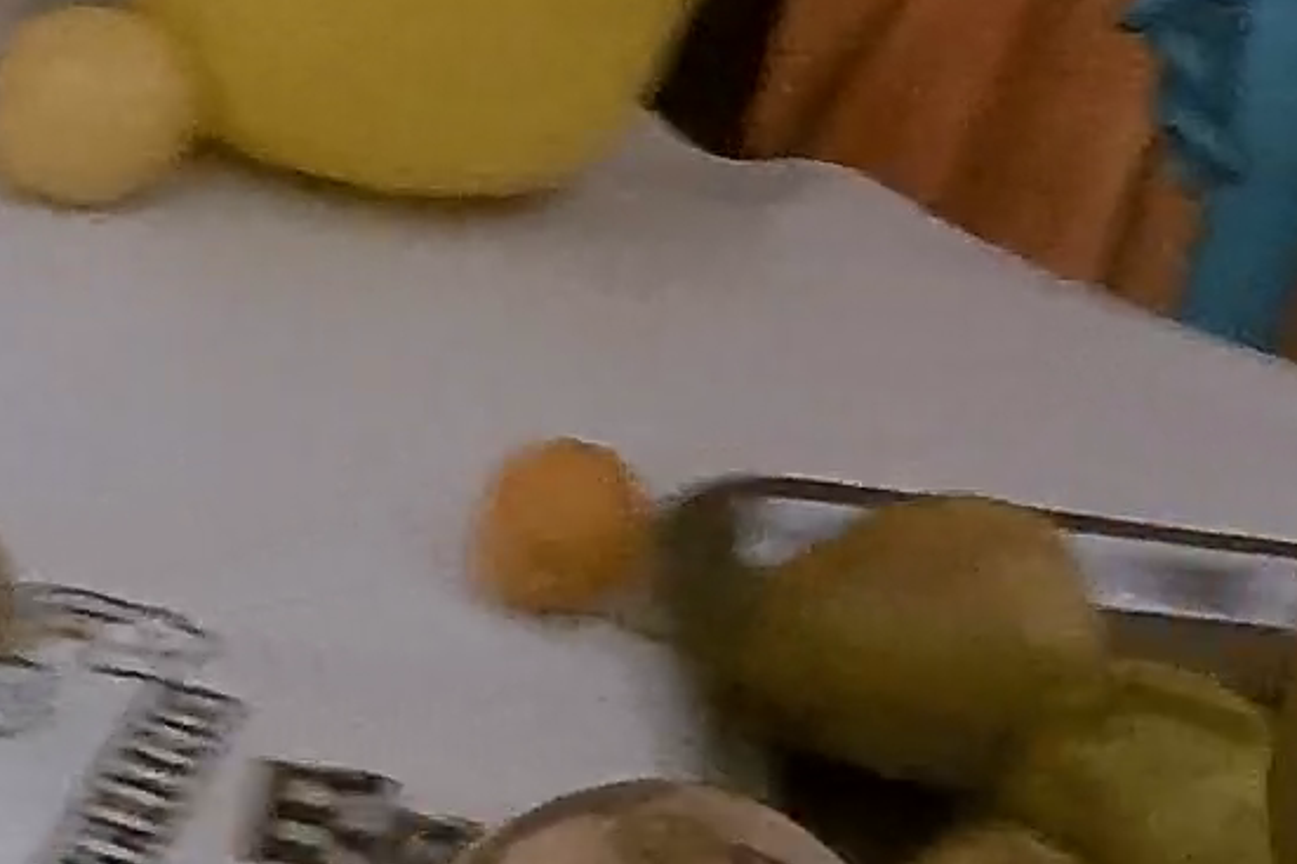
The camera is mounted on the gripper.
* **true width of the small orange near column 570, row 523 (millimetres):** 35
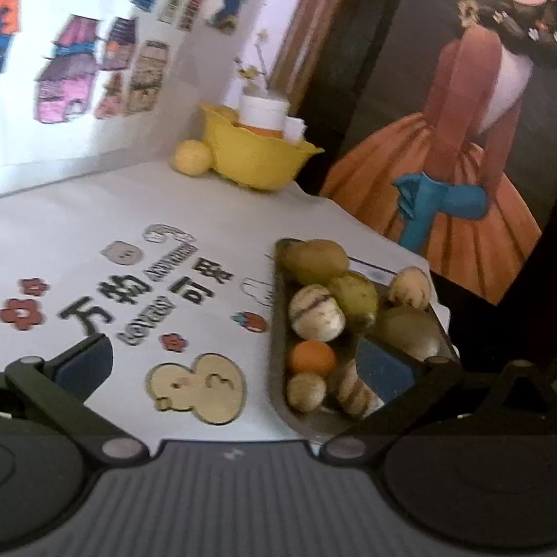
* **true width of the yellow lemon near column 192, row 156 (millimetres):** 60
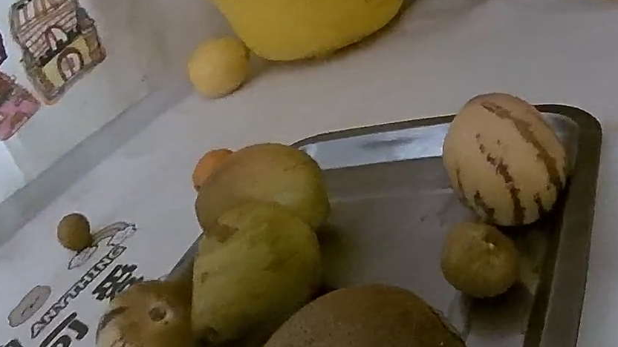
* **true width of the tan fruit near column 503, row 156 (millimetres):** 46
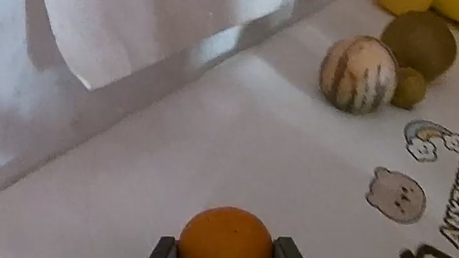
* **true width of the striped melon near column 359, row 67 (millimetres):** 48
